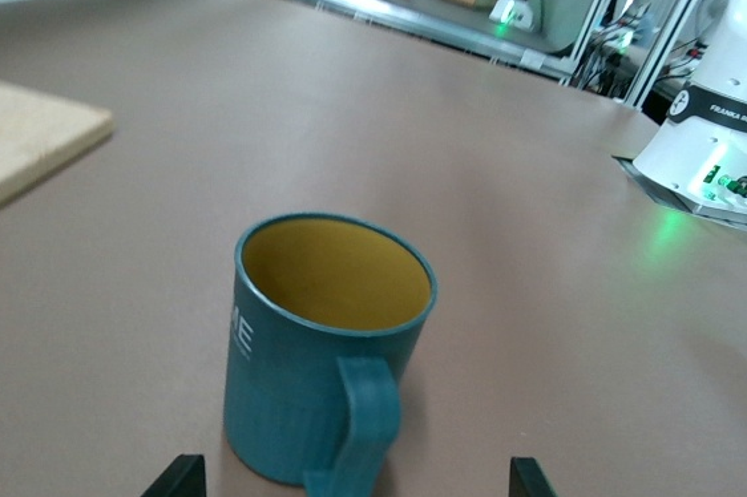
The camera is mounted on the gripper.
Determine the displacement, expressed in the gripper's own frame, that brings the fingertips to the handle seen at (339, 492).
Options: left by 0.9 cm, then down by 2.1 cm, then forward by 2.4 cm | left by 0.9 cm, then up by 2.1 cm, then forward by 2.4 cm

left by 0.9 cm, then down by 2.1 cm, then forward by 2.4 cm

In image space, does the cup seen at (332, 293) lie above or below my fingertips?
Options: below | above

above

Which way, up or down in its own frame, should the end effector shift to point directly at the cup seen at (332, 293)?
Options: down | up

up

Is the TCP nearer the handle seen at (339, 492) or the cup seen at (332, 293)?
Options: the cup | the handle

the handle

